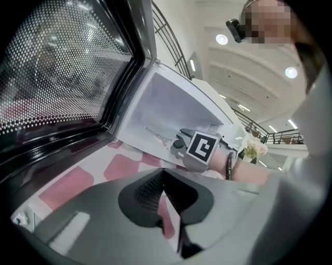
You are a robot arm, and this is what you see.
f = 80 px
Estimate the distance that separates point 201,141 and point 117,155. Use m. 0.191 m
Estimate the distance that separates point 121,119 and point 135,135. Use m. 0.057 m
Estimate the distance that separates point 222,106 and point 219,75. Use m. 1.841 m
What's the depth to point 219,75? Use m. 2.550 m
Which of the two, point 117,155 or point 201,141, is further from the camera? point 117,155
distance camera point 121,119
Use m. 0.175 m
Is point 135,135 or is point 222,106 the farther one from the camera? point 222,106
